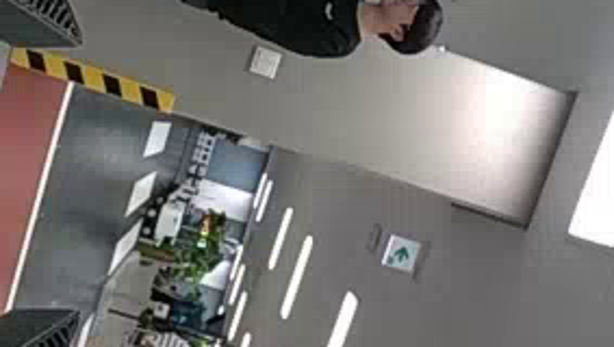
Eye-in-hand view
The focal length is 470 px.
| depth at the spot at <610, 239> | 6.6 feet |
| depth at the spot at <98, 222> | 16.3 feet |
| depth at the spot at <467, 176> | 8.0 feet |
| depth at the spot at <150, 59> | 7.0 feet |
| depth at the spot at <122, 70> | 7.0 feet |
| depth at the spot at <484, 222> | 9.5 feet |
